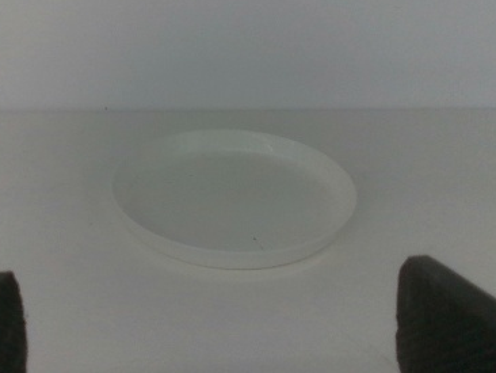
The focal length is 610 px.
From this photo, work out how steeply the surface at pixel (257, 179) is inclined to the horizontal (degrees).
1

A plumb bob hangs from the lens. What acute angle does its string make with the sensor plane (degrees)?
29

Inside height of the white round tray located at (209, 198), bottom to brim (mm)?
16

